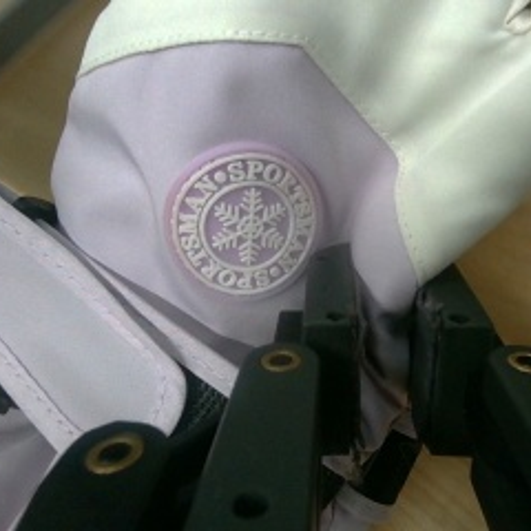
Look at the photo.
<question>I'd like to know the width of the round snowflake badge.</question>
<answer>2.5cm</answer>
